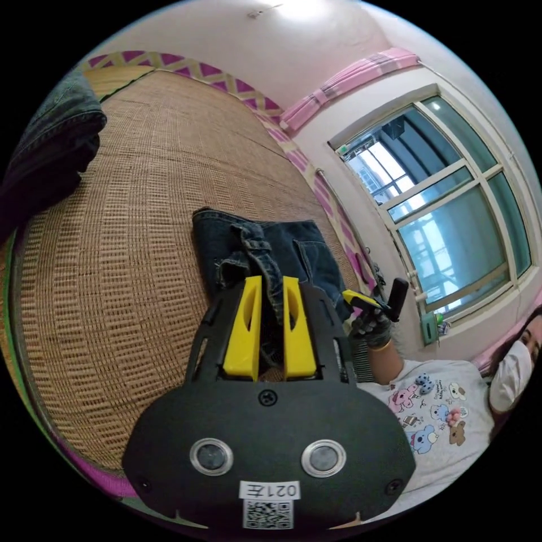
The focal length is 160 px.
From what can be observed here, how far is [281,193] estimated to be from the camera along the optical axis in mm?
482

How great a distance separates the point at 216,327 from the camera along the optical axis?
0.08 m

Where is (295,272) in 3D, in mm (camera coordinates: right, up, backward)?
(40, 5, -287)

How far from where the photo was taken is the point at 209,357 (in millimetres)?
64

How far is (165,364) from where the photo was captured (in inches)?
5.26

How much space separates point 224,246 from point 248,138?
0.66m

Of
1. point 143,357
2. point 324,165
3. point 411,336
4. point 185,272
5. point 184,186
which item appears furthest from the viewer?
point 324,165

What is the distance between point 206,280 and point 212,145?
40.2cm

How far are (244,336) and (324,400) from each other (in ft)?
0.15

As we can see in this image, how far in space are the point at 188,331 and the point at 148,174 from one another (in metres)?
0.26

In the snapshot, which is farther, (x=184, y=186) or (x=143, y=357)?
(x=184, y=186)

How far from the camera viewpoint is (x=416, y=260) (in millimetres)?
1094

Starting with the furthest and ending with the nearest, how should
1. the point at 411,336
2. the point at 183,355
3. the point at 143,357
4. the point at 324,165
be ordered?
the point at 324,165
the point at 411,336
the point at 183,355
the point at 143,357

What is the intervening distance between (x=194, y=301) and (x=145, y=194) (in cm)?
18.4

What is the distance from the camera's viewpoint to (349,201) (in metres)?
1.22

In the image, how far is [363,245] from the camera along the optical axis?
3.837ft

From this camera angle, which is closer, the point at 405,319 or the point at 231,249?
the point at 231,249

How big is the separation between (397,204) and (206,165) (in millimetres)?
1583

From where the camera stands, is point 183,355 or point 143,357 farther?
point 183,355

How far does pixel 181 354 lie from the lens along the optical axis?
0.15 metres

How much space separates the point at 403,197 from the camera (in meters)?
1.05

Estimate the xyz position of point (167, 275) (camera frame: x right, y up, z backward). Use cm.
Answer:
(-13.2, 0.0, -17.5)

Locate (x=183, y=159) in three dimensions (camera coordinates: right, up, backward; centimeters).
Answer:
(-19.0, 24.5, -25.3)
